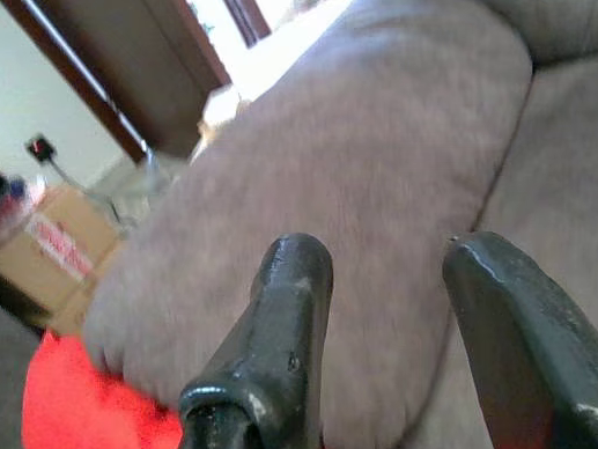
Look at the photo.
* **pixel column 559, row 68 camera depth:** 52.7 cm.
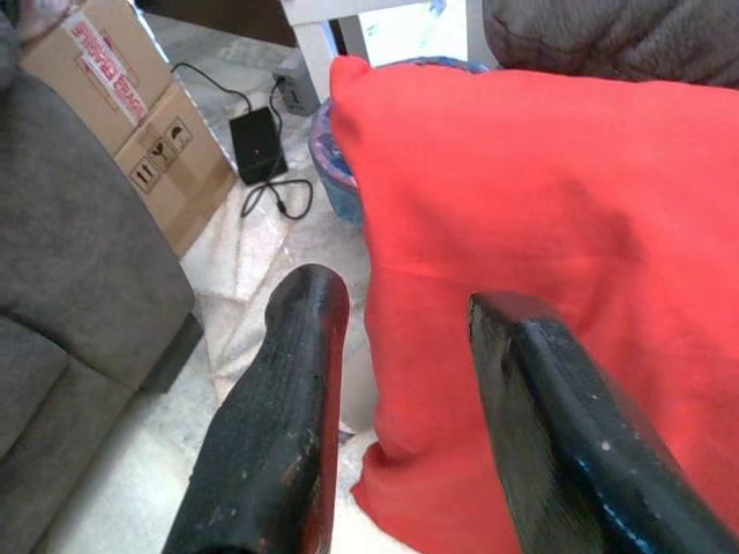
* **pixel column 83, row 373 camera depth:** 57.8 cm.
